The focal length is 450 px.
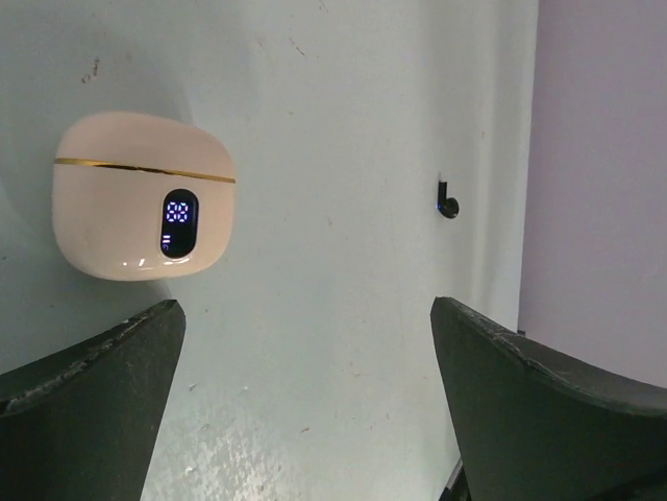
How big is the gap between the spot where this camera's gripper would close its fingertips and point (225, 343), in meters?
0.044

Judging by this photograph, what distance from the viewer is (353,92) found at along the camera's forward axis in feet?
0.763

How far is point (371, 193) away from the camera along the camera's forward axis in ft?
0.859

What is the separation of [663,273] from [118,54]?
2.471 feet

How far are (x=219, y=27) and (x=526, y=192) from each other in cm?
65.6

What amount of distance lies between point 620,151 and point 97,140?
27.75 inches

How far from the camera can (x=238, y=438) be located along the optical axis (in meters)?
0.187

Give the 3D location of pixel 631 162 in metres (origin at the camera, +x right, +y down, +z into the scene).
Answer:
(0.405, -0.120, 0.633)

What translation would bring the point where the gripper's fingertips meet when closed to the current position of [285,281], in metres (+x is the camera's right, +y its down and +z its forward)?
(-0.011, -0.005, 0.053)

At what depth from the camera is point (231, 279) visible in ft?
0.567

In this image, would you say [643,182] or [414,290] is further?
[643,182]

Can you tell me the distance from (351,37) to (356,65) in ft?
0.045

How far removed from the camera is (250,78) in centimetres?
16.8

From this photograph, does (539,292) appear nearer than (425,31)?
No

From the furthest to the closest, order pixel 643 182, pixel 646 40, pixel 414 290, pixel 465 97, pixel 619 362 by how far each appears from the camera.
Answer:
1. pixel 619 362
2. pixel 643 182
3. pixel 646 40
4. pixel 465 97
5. pixel 414 290

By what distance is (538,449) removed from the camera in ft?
0.267

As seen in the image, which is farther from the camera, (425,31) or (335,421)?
(425,31)

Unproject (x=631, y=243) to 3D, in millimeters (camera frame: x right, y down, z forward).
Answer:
(425, -10, 665)

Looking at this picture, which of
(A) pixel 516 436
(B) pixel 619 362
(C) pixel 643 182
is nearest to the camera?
(A) pixel 516 436

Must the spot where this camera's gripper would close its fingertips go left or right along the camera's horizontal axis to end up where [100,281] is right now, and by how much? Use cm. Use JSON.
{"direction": "left", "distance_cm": 5.7}

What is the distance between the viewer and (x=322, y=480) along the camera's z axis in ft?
0.829

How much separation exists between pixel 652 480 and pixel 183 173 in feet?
0.366

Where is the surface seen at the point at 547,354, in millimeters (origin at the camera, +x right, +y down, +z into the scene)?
(46, 23, 100)

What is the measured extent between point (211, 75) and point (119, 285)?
0.077 meters

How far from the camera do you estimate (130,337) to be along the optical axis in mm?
109

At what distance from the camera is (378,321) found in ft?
0.951

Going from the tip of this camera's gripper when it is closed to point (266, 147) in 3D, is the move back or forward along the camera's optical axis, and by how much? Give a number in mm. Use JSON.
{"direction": "forward", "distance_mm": 32}
